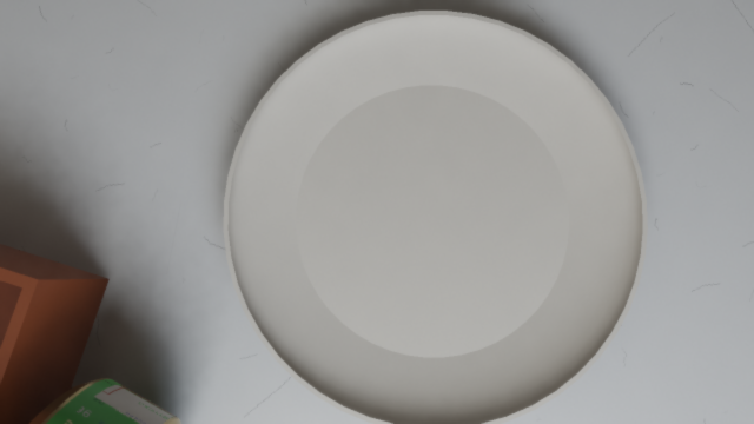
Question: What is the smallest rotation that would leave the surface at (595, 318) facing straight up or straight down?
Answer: 31°.

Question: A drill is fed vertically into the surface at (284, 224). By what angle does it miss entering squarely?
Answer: 17°.

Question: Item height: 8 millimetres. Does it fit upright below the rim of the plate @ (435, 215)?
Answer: Yes.

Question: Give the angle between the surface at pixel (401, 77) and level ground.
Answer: 17°.

